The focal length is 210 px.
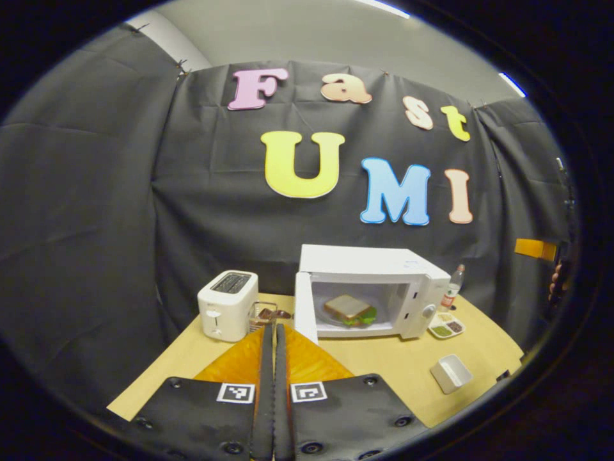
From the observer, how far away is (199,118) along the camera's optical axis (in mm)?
719

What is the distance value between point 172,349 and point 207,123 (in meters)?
1.004

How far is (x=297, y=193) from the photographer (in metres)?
0.805

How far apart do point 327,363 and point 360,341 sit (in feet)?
1.949

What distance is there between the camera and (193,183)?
72.4 centimetres

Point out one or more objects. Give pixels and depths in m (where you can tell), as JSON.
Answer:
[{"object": "light wooden table", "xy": [373, 365], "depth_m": 0.436}, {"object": "white two-slot toaster", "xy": [227, 303], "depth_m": 0.456}, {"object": "white box-shaped microwave oven", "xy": [373, 288]}, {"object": "small clear container", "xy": [263, 315]}]

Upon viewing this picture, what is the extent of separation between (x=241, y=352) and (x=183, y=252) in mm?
821

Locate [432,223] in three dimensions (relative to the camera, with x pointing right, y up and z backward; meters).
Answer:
(0.622, 0.043, -0.867)

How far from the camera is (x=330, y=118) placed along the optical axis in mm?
811

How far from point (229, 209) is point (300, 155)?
390mm

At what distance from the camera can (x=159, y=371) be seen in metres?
0.283

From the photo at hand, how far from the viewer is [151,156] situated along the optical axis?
0.634 meters

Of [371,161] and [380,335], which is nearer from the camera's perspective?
[380,335]

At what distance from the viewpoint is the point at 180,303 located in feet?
2.620

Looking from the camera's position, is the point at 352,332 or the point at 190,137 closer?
the point at 352,332

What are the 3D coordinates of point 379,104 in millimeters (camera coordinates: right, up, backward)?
(396, 701, -788)

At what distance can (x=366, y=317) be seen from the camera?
0.605 meters
